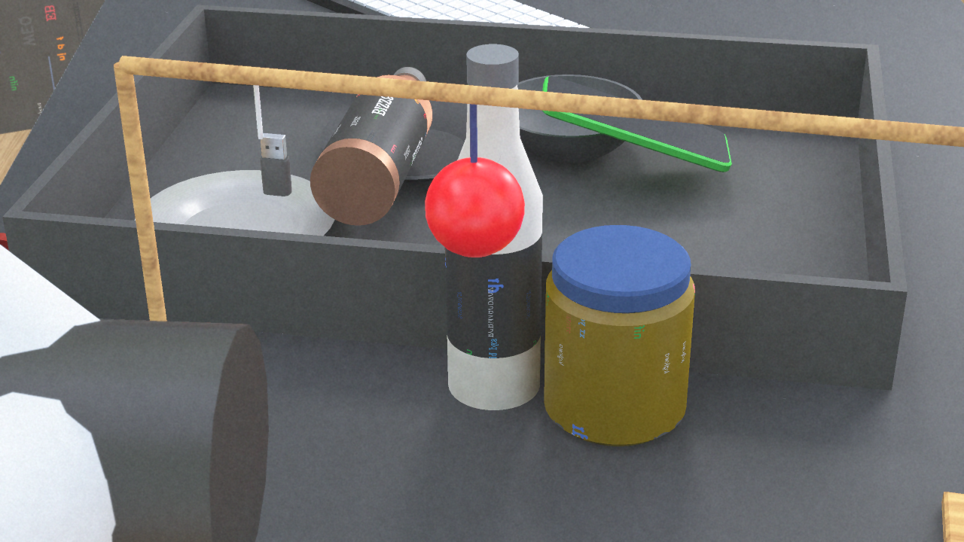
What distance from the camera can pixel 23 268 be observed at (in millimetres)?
464

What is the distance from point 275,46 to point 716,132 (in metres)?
0.411

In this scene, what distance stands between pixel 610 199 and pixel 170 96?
392 millimetres

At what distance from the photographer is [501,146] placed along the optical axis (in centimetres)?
89.2

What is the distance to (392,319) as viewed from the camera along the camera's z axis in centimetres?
102.7

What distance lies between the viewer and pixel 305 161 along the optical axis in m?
1.267

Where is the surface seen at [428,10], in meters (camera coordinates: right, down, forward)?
(-0.054, -0.261, 1.527)

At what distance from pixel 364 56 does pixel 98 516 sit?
97.6 cm

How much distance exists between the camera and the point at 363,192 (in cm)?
111.5

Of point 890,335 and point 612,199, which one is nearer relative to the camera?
point 890,335

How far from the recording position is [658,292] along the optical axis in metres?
0.883

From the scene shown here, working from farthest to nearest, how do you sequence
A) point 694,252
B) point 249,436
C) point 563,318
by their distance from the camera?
1. point 694,252
2. point 563,318
3. point 249,436

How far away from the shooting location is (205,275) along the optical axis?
3.395 ft

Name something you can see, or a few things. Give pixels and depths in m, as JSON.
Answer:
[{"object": "plug", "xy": [275, 165], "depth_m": 0.772}, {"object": "jar", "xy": [618, 335], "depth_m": 0.889}]

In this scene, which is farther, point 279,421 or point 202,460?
point 279,421

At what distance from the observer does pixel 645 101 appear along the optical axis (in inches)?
28.02

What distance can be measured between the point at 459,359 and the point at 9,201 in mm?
457

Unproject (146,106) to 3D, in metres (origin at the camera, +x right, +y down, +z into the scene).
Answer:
(-0.275, -0.135, 1.253)
